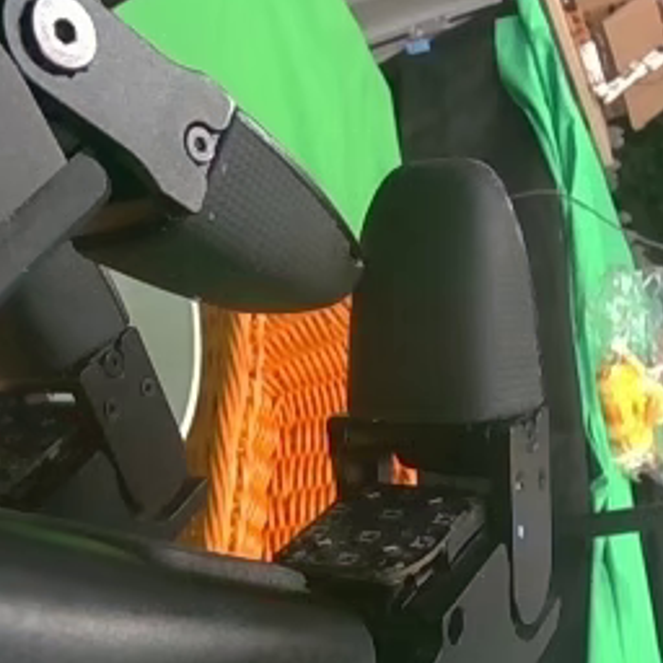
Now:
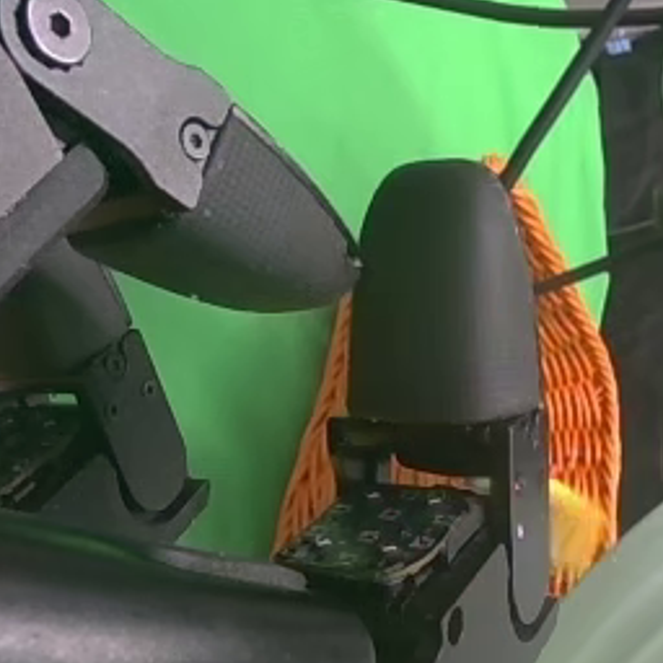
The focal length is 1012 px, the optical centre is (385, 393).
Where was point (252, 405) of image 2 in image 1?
hidden
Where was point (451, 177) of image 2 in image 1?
on the gripper
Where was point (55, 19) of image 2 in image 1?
on the gripper
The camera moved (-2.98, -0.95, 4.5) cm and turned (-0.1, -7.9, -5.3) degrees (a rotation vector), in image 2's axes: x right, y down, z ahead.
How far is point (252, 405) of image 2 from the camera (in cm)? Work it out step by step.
Same point in image 1: hidden, so can't triangulate
Depth ≈ 39.5 cm
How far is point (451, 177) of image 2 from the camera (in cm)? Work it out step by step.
Same point in image 1: it moves with the camera, so can't triangulate
Depth ≈ 14.5 cm
